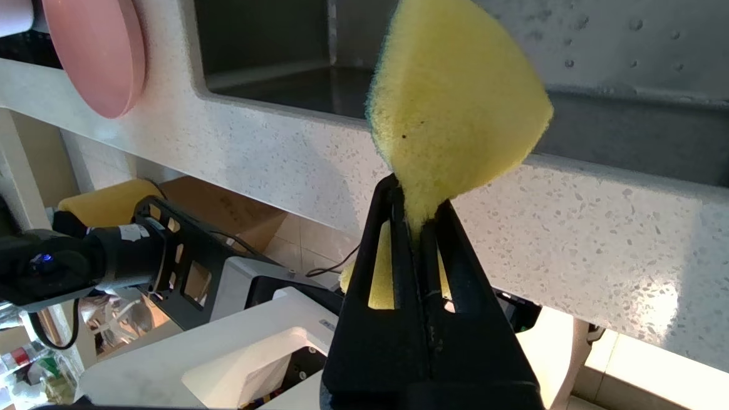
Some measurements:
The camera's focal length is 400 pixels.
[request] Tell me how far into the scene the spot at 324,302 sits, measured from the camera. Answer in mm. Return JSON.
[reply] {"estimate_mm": 482}
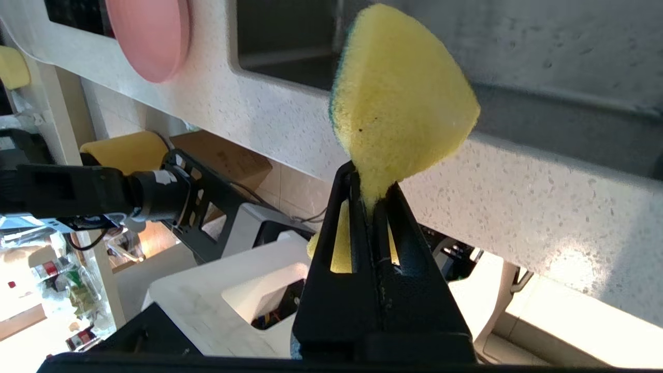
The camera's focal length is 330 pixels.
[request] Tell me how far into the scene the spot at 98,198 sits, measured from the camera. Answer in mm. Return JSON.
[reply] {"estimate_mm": 475}
